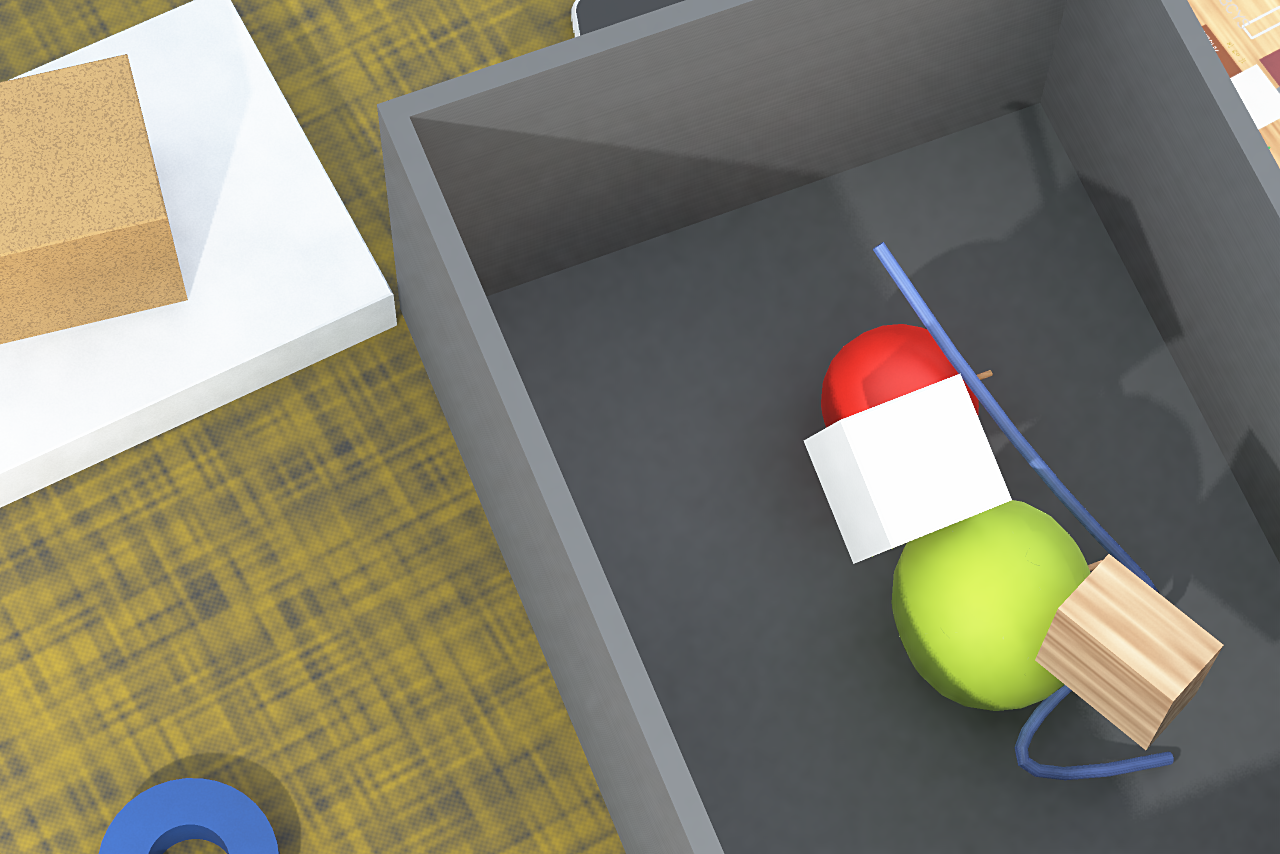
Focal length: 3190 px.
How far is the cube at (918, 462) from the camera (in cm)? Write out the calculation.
Real size ≈ 6.6 cm
Endpoints: (827, 499), (985, 436)
Size in the image = √((985 - 827)² + (499 - 436)²) = 170 px
Depth = focal length · real size / size in the image = 3190 · 6.6 / 170 = 123.8 cm
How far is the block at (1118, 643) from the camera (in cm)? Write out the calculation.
Real size ≈ 5.9 cm
Endpoints: (1065, 600), (1189, 701)
Size in the image = √((1189 - 1065)² + (701 - 600)²) = 160 px
Depth = focal length · real size / size in the image = 3190 · 5.9 / 160 = 117.6 cm
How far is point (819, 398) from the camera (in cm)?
131.7
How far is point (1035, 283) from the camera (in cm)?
134.1
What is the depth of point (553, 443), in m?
1.31
